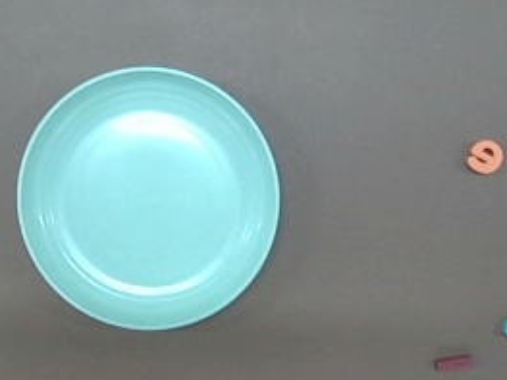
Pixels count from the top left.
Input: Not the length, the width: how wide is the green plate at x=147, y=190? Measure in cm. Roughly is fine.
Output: 20 centimetres
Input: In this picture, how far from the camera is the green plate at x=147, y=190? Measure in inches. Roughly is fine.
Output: 23 inches
